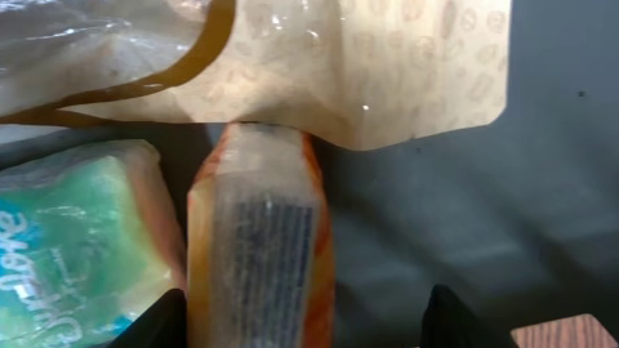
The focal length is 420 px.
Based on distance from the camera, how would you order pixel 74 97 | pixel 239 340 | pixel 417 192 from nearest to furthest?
pixel 239 340, pixel 74 97, pixel 417 192

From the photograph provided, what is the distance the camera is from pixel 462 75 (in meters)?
0.11

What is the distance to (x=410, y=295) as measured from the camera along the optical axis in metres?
0.14

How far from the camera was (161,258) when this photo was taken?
0.11 m

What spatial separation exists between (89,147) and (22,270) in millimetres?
35

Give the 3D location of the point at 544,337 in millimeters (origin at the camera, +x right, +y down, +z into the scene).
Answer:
(72, 50, 130)

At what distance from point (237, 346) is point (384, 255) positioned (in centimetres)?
7.2

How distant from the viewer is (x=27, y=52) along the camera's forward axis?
0.10 meters

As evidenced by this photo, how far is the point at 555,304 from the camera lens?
138 mm

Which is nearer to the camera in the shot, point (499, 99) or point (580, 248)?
point (499, 99)

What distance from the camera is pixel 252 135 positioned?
0.342ft

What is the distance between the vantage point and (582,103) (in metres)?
0.13

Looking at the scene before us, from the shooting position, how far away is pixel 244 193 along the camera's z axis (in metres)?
0.08

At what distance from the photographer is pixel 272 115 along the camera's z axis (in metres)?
0.11

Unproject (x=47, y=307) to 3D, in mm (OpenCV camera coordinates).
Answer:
(-69, 35, 107)

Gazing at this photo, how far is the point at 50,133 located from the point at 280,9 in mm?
80

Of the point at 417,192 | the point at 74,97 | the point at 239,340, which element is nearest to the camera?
the point at 239,340

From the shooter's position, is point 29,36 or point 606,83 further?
point 606,83

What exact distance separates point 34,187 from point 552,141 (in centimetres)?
14.6

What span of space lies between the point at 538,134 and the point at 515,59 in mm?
25

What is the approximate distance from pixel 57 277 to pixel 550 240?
148 mm

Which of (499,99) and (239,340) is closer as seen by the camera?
(239,340)

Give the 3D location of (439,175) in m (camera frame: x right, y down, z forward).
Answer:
(0.041, 0.001, 0.133)
